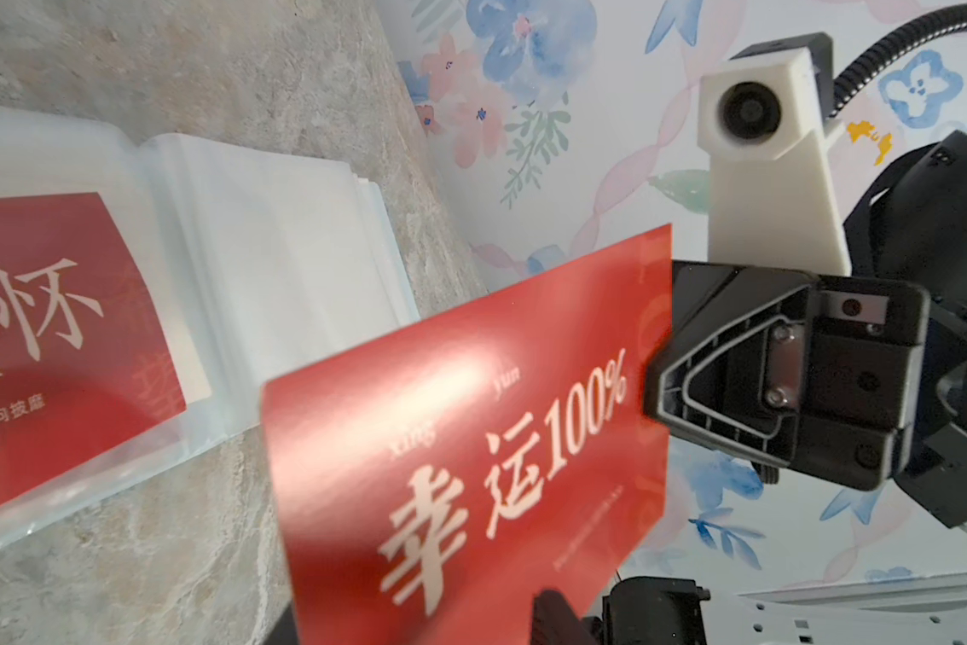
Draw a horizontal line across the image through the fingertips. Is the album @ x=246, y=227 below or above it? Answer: In the image, the album @ x=246, y=227 is above the fingertips.
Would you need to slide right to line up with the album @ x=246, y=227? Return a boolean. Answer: false
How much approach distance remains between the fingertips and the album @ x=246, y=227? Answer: Estimated 23.4 centimetres.
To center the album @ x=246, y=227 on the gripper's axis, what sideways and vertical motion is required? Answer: You'd move 10.2 centimetres left and 2.7 centimetres down.
